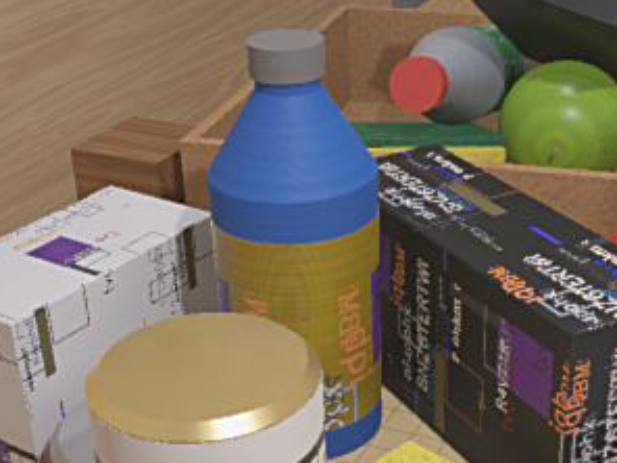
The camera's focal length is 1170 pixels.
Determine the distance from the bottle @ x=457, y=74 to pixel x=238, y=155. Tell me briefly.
approx 25.7 centimeters
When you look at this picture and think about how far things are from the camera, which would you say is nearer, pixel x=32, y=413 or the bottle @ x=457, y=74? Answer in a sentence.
It looks like pixel x=32, y=413 is nearer.
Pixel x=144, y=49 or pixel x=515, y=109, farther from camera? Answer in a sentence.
Pixel x=144, y=49 is more distant.
